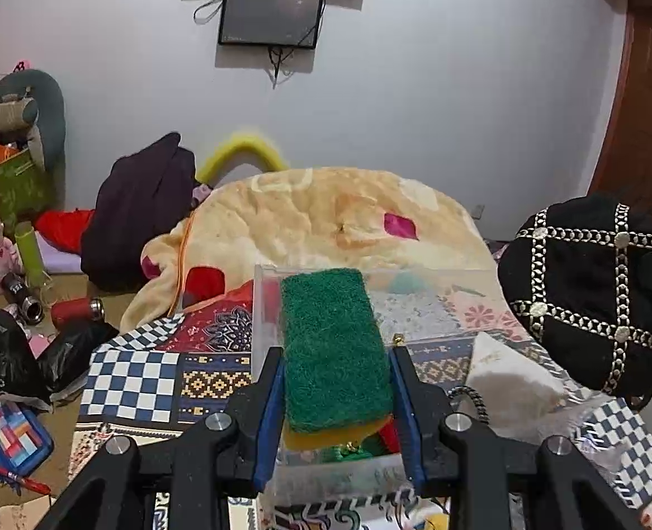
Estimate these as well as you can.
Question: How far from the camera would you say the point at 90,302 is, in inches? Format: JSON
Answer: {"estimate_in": 24.4}

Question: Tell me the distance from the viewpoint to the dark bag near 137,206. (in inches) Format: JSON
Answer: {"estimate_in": 26.9}

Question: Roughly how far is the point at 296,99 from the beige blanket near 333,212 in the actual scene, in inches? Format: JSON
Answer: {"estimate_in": 34.0}

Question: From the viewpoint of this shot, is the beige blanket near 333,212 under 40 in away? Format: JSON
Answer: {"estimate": true}

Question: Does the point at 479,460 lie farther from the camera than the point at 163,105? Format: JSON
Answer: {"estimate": false}

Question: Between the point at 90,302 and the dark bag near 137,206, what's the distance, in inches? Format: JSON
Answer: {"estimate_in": 9.4}

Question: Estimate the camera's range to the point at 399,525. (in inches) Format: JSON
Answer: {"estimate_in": 6.6}

